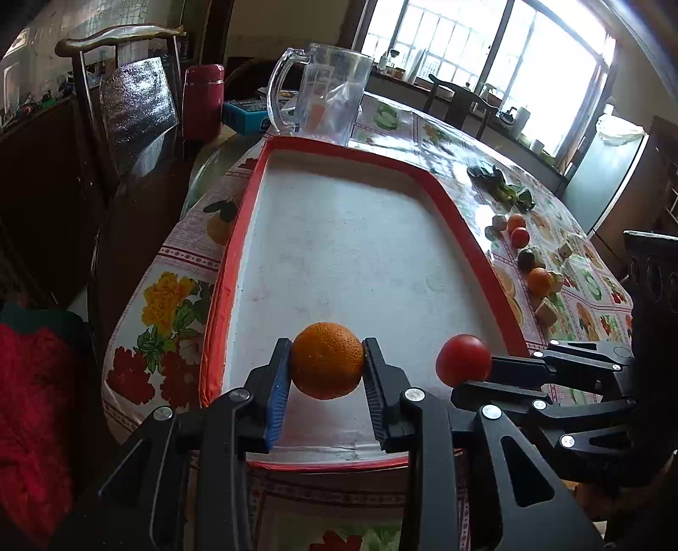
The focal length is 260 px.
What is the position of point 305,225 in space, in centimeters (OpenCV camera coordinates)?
(-1.7, -4.5, 21.8)

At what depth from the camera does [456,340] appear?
13.2 cm

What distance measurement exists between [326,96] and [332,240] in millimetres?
188

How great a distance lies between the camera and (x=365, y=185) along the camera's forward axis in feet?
0.940

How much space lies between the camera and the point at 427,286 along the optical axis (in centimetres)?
20.6

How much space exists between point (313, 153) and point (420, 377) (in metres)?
0.260

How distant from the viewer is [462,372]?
123 millimetres

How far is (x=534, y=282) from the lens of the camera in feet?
0.777

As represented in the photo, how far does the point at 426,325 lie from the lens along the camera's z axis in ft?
0.588

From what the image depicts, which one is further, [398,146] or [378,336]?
[398,146]

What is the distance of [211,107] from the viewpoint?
323 millimetres

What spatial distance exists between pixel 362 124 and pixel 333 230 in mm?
307

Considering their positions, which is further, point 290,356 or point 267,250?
point 267,250

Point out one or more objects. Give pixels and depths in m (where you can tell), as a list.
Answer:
- red flask [202, 102]: 0.309 m
- tomato [463, 359]: 0.124 m
- chair [127, 106]
- clear glass jug [326, 98]

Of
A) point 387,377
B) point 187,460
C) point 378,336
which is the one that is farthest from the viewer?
point 378,336

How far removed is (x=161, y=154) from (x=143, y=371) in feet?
1.176

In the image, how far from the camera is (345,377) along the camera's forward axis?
103 millimetres

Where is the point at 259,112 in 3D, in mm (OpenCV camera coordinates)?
(-96, -239, 314)
